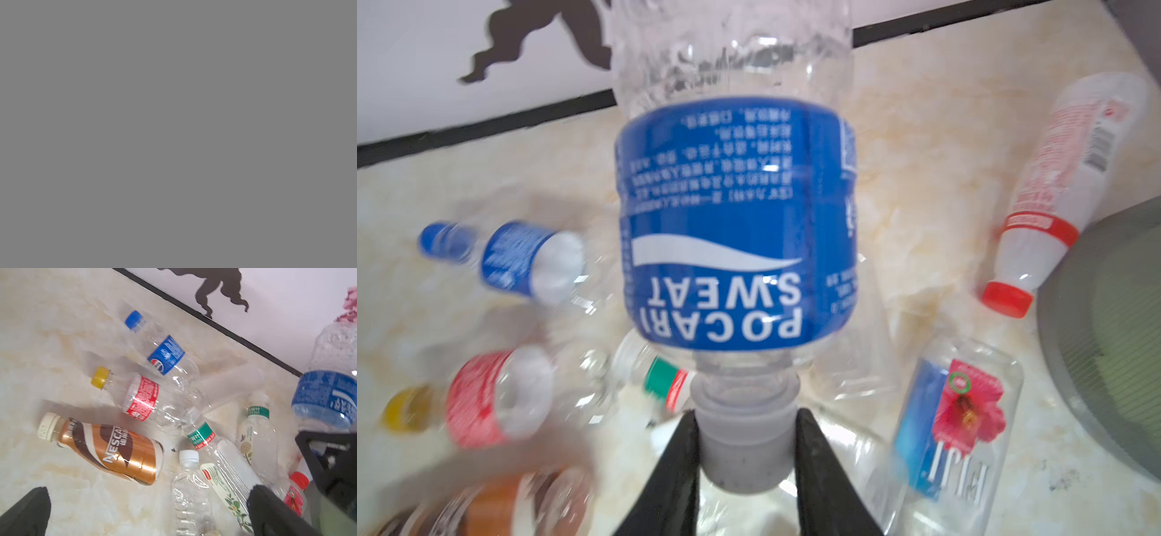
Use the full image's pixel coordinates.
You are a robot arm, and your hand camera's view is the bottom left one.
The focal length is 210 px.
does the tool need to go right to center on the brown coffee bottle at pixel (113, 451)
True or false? False.
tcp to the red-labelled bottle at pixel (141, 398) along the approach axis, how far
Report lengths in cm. 19.8
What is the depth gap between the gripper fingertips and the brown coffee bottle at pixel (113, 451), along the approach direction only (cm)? 13.8
